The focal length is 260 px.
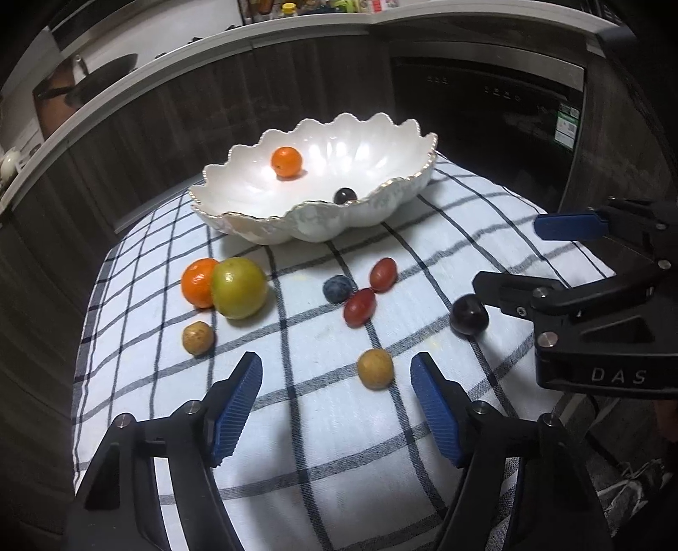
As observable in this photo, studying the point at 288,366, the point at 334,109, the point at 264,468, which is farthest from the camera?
the point at 334,109

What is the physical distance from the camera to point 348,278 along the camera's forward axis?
0.202m

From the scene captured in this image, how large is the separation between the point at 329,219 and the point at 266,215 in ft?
0.443

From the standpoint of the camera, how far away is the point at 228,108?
54.3 centimetres

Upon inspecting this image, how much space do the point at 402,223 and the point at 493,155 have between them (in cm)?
46.1

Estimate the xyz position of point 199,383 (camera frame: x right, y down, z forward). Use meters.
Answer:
(-0.101, 0.071, 0.166)

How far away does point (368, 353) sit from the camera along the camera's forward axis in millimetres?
147

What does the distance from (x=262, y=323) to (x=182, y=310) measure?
93 millimetres

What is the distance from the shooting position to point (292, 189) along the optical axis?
32.4cm

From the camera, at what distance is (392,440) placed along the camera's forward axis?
0.407 ft

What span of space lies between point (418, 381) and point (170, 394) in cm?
17.9

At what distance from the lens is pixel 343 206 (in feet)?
0.590

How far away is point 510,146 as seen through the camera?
16.29 inches

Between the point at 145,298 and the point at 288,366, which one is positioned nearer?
the point at 288,366

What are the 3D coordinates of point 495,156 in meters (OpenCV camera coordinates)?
(0.380, -0.314, 0.474)

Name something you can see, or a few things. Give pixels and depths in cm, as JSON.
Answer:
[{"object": "green fruit", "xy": [240, 287], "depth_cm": 17.6}, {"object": "blueberry", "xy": [338, 288], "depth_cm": 19.2}, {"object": "white scalloped bowl", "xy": [254, 221], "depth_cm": 18.4}, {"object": "dark plum", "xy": [468, 314], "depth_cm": 14.7}]

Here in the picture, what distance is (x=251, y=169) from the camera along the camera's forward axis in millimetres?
340

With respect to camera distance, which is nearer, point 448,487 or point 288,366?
point 448,487
